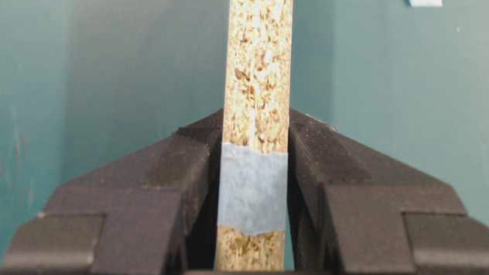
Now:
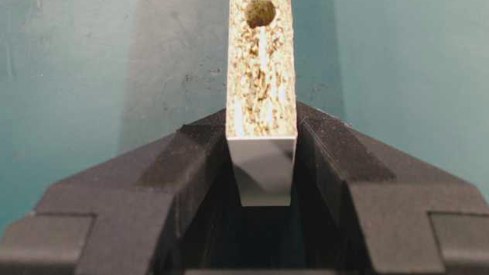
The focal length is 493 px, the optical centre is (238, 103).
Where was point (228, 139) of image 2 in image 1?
moved
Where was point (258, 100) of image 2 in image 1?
moved
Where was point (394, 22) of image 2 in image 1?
hidden
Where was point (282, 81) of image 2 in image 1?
moved
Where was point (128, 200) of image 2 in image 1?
on the gripper
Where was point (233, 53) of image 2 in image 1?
moved
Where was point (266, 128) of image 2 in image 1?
moved
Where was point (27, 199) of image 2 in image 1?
out of view
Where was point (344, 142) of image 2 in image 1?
on the gripper
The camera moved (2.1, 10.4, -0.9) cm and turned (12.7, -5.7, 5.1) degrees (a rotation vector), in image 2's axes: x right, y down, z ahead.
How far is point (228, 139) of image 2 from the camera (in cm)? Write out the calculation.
Match in image 1: it moved, so can't triangulate
Depth by eye ≈ 11.4 cm
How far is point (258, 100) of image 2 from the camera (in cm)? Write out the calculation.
Match in image 1: it moved, so can't triangulate
Depth by eye ≈ 11.8 cm
